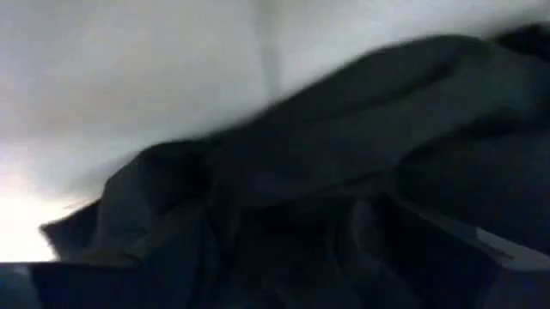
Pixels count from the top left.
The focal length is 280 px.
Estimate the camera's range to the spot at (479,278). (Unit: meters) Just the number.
0.061
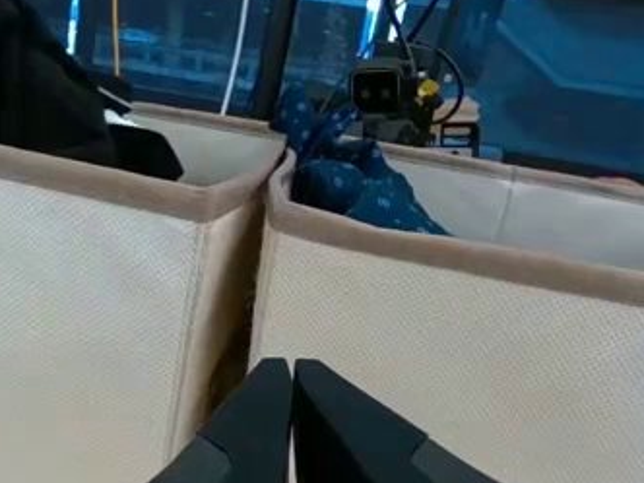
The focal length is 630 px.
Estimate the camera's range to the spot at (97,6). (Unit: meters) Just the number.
3.055
